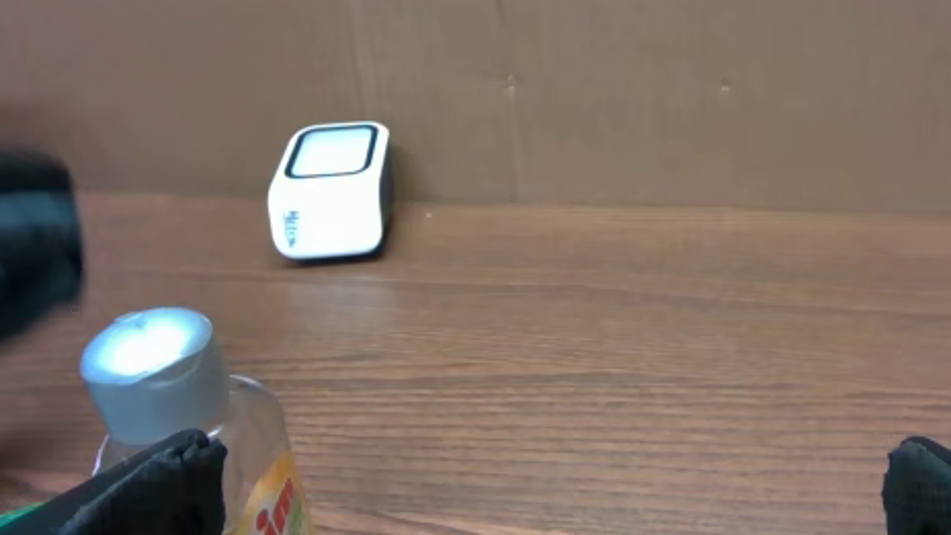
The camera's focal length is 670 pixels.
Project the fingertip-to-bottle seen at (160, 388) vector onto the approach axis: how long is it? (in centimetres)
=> 6.2
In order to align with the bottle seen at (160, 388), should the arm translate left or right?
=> left
